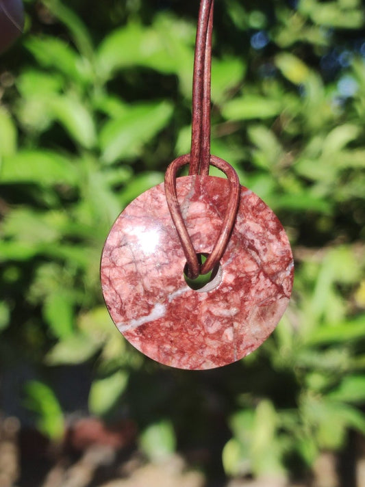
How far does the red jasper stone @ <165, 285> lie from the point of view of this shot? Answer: 166 millimeters
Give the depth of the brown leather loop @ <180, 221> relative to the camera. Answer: 159 millimeters
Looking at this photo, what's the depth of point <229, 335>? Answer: 168 millimeters
